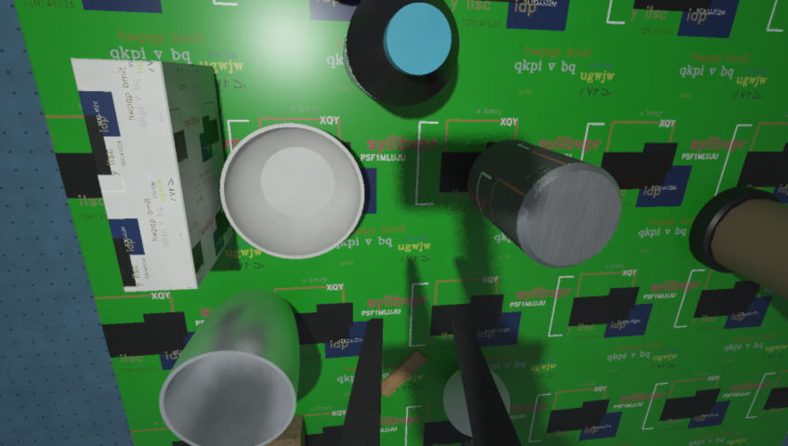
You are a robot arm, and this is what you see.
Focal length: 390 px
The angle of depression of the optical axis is 68 deg.
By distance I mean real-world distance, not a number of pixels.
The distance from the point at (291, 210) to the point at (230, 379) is 6 in.
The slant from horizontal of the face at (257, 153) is 49 deg.
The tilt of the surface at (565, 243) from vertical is 90 deg.
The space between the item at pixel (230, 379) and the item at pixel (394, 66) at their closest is 7 in.
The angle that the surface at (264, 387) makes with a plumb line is 6 deg.
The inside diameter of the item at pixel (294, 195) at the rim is 4 in.
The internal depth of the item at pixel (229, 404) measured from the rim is 4 in.
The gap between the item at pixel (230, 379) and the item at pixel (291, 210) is 2 in.
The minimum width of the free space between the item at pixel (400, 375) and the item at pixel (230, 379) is 4 in.
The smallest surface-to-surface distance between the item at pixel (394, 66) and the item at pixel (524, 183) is 3 in.
